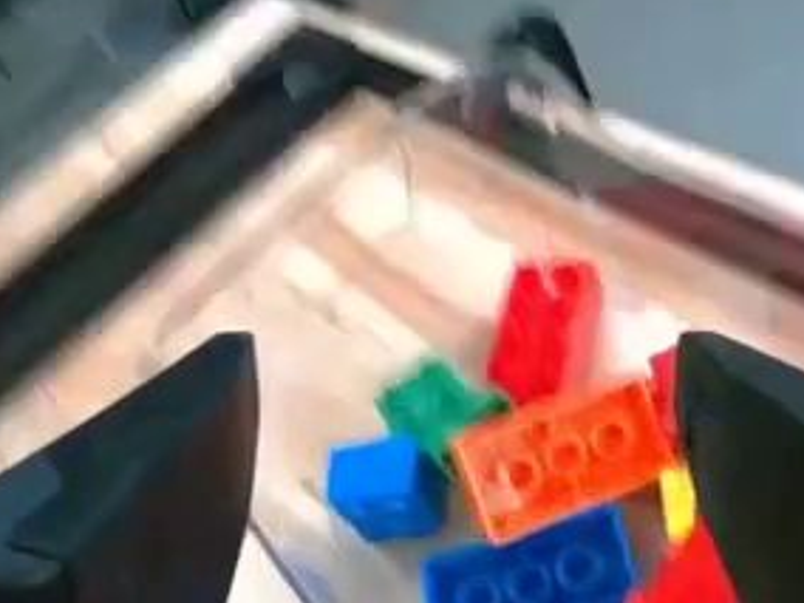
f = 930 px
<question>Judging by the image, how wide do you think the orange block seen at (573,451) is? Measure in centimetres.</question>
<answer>3.4cm wide.</answer>
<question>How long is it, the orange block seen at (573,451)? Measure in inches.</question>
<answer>close to 2.5in</answer>
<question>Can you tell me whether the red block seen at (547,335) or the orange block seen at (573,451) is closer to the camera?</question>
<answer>It looks like the orange block is nearer.</answer>
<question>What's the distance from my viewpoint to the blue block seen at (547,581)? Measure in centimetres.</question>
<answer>The blue block seen at (547,581) sits about 27.3cm away.</answer>
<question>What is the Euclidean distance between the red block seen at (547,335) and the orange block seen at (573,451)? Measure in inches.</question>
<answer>Straight line: 2.2in.</answer>
